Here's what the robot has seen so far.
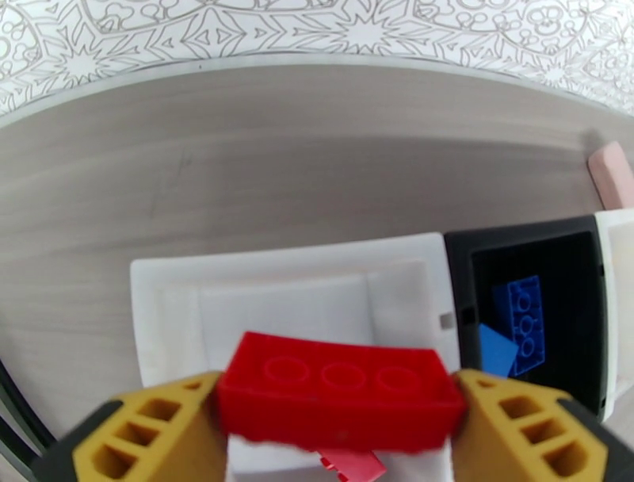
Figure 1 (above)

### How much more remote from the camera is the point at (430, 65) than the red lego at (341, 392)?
The distance from the camera to the point at (430, 65) minus the distance to the red lego at (341, 392) comes out to 18.6 cm.

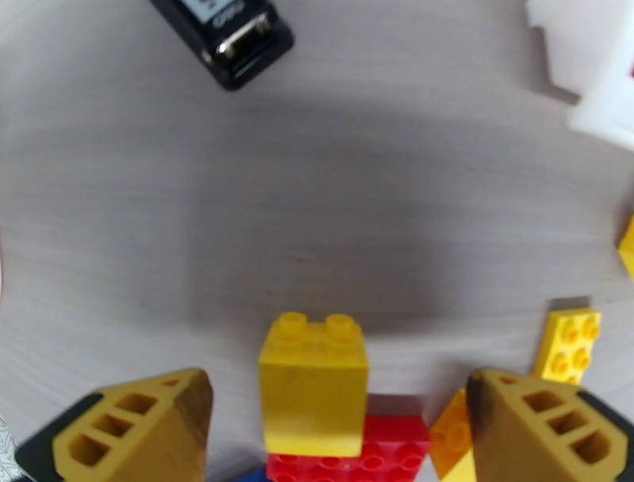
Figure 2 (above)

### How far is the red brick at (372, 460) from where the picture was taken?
The red brick at (372, 460) lies at roughly 10.3 cm from the camera.

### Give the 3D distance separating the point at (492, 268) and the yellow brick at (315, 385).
Measured point to point, the point at (492, 268) and the yellow brick at (315, 385) are 7.8 cm apart.

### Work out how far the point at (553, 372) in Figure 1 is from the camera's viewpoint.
The depth of the point at (553, 372) in Figure 1 is 17.5 cm.

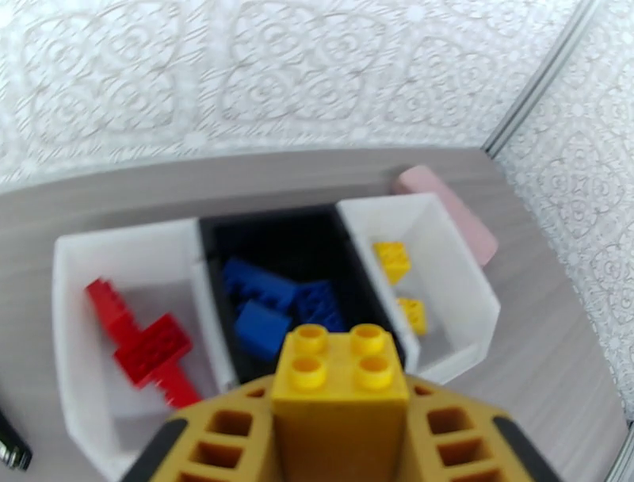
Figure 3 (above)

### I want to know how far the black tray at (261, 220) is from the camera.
The camera sees the black tray at (261, 220) at a depth of 25.0 cm.

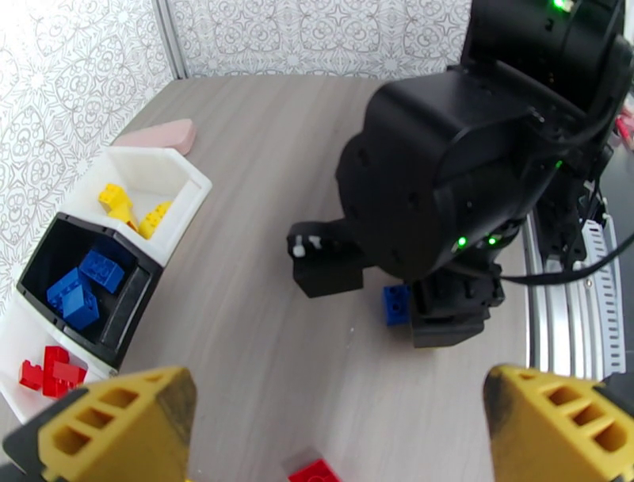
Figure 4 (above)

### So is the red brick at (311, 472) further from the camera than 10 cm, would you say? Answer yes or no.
Yes.

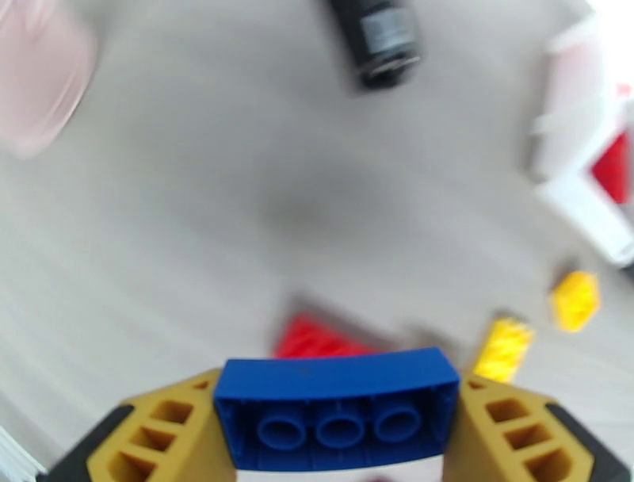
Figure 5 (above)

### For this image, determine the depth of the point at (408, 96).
From the lens, the point at (408, 96) is about 17.7 cm away.

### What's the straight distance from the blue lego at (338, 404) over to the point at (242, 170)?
The vector from the blue lego at (338, 404) to the point at (242, 170) has a length of 12.5 cm.

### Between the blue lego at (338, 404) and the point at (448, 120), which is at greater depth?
Out of the blue lego at (338, 404) and the point at (448, 120), the one further from the camera is the point at (448, 120).

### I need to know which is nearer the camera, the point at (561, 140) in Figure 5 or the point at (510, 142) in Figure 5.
Out of the point at (561, 140) in Figure 5 and the point at (510, 142) in Figure 5, closest to the camera is the point at (561, 140) in Figure 5.

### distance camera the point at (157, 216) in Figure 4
The depth at the point at (157, 216) in Figure 4 is 35.7 cm.

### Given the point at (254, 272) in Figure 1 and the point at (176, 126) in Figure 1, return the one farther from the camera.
Of the point at (254, 272) in Figure 1 and the point at (176, 126) in Figure 1, the more distant from the viewpoint is the point at (176, 126) in Figure 1.

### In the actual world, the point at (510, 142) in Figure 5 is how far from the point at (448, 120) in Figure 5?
distance from the point at (510, 142) in Figure 5 to the point at (448, 120) in Figure 5 is roughly 4.9 cm

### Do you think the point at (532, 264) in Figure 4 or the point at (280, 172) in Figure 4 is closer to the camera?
The point at (532, 264) in Figure 4 and the point at (280, 172) in Figure 4 differ in depth, and the closer of them is the point at (532, 264) in Figure 4.

